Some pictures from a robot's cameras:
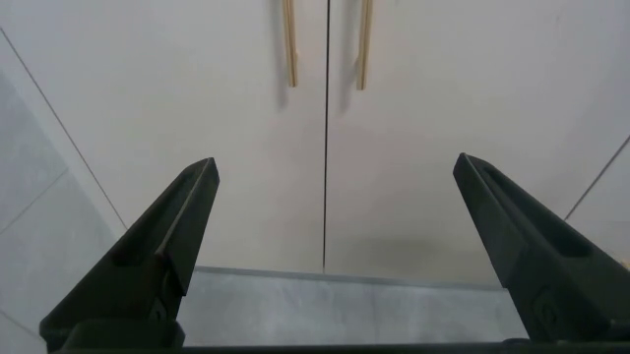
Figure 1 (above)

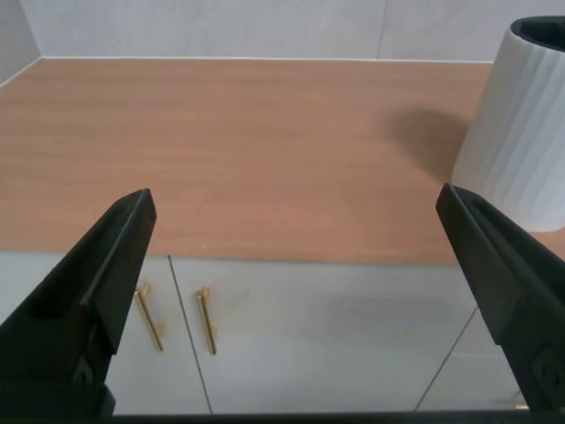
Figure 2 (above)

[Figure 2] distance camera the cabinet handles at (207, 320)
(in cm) About 51.5 cm.
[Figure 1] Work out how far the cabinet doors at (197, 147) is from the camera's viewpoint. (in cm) About 47.1 cm.
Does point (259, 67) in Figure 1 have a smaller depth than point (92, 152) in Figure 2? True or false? True.
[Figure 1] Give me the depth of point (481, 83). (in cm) About 37.8 cm.
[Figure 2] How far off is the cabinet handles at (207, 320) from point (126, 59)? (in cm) About 64.8 cm.
